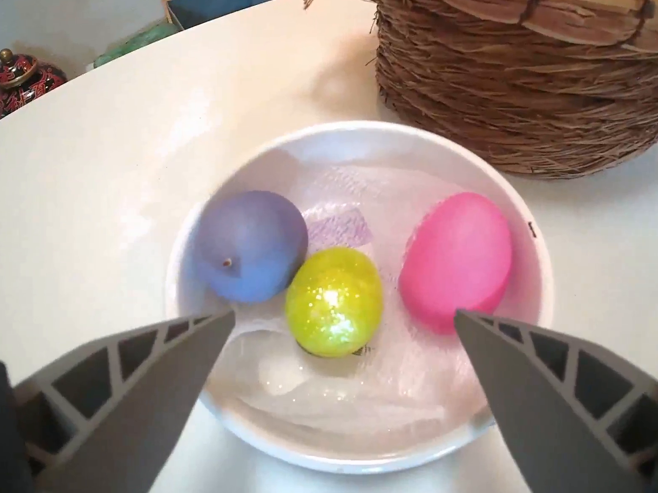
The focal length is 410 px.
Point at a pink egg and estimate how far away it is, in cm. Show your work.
Location: (456, 259)
Opposite edges: (421, 323), (496, 205)
Apparent size = sqrt((496 - 421)**2 + (323 - 205)**2) = 140 px
Real size ~ 5.2 cm
Distance = focal length * real size / apparent size = 410 * 5.2 / 140 = 15.2 cm
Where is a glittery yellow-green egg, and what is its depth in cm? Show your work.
Location: (332, 300)
Opposite edges: (332, 247), (335, 357)
Apparent size = sqrt((335 - 332)**2 + (357 - 247)**2) = 110 px
Real size ~ 3.8 cm
Distance = focal length * real size / apparent size = 410 * 3.8 / 110 = 14.2 cm
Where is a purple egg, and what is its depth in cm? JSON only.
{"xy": [251, 245], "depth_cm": 14.2}
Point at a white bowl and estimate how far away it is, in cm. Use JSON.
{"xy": [360, 457], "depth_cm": 10.7}
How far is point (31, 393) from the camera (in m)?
0.064
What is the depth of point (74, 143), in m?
0.265
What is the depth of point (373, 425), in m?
0.129
